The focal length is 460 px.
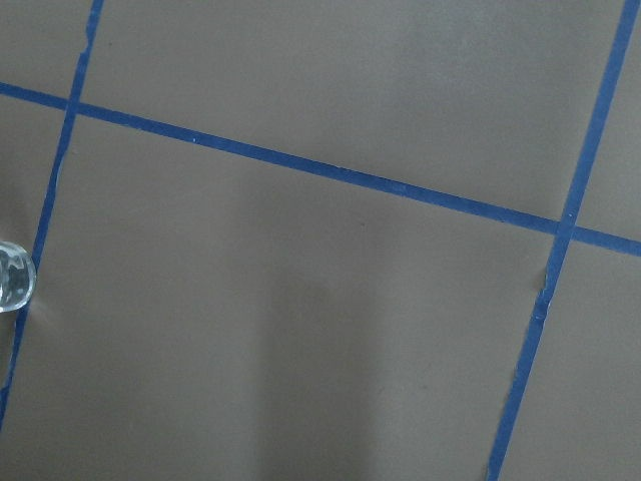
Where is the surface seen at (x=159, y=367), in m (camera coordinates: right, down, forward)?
(-0.133, 0.106, 0.381)

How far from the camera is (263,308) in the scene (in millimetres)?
367

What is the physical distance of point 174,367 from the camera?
0.379 m

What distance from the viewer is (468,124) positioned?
0.341 meters

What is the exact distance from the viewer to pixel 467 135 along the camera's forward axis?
0.342m

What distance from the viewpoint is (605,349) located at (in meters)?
0.330

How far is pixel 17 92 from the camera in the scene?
39.7 cm

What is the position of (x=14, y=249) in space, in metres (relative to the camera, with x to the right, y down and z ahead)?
(-0.256, 0.008, 0.384)

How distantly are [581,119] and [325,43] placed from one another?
196 mm

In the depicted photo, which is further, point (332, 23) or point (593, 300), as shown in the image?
point (332, 23)

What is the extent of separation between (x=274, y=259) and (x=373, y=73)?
0.527 feet

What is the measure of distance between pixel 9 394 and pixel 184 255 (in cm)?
20.5

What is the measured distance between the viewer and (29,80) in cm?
39.5

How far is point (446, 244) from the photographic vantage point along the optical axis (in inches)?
13.58

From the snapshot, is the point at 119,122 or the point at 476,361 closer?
the point at 476,361

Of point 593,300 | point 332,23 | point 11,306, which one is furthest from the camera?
point 11,306

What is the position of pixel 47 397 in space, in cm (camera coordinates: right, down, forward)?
(-23.6, 13.6, 39.7)

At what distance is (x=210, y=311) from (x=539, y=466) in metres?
0.273

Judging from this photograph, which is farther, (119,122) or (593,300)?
(119,122)

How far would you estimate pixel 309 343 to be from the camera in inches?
14.24

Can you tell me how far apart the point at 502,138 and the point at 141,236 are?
29.2 centimetres

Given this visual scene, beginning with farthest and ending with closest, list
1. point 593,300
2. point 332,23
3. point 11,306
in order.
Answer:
point 11,306 → point 332,23 → point 593,300
